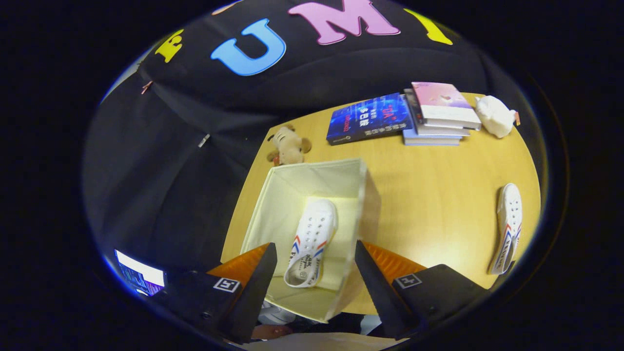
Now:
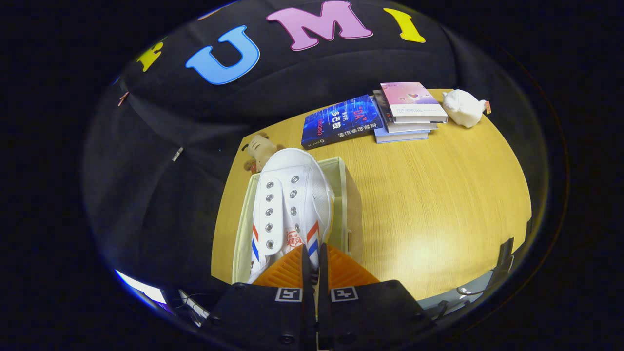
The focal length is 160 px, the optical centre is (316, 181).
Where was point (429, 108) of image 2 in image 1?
[462, 112]
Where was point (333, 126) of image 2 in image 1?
[361, 123]
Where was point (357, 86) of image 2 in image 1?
[386, 83]
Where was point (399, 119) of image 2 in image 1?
[429, 122]
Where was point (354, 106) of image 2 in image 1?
[383, 103]
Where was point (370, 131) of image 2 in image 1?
[399, 132]
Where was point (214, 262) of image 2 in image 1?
[225, 249]
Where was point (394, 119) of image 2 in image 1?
[424, 121]
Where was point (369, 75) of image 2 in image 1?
[398, 74]
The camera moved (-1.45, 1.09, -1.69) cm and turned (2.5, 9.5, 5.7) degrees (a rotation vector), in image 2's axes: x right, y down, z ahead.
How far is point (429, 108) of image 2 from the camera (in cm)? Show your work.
Match in image 1: (462, 112)
Lens distortion: too large to triangulate
Estimated depth ≈ 31.7 cm
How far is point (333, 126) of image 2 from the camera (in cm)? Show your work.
Match in image 1: (361, 123)
Lens distortion: too large to triangulate
Estimated depth ≈ 47.4 cm
